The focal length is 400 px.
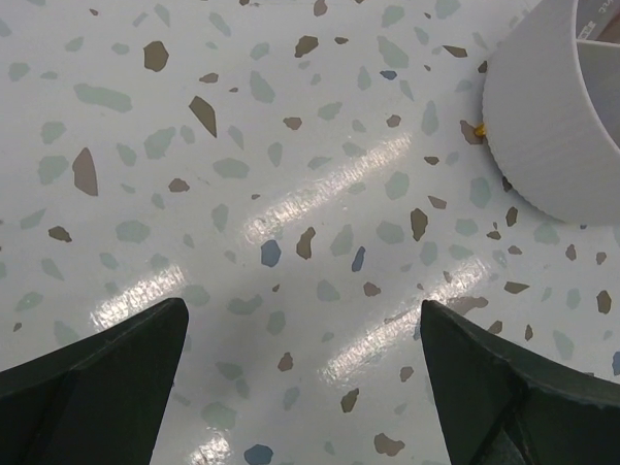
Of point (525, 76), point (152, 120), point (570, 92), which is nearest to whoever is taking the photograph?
point (570, 92)

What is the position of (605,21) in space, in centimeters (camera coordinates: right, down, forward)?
(15.0, -10.7, 19.9)

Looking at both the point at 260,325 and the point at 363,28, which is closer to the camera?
the point at 260,325

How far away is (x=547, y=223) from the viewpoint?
0.880 ft

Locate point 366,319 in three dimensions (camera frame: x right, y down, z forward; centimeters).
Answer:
(3.4, 5.2, 24.1)

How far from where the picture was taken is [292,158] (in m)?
0.246

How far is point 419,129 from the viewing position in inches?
10.31

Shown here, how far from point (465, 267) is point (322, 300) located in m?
0.096

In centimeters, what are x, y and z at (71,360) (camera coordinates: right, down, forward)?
(-5.2, 2.8, 8.8)

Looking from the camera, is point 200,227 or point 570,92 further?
point 200,227

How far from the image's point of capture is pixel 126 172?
23.0 cm

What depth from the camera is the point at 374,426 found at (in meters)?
0.234

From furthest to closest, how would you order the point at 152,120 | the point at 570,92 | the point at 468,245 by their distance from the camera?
the point at 468,245, the point at 152,120, the point at 570,92

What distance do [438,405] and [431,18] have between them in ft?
0.836

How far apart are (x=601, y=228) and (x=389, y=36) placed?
200mm

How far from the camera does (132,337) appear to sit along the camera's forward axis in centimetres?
10.5

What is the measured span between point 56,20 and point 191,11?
7.5 cm

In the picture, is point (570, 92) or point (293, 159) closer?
point (570, 92)

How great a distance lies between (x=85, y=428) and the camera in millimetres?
84

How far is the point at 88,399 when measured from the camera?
8.5cm

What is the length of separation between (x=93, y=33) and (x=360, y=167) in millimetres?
174

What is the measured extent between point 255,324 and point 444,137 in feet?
0.557

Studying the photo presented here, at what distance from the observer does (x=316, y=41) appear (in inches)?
10.15
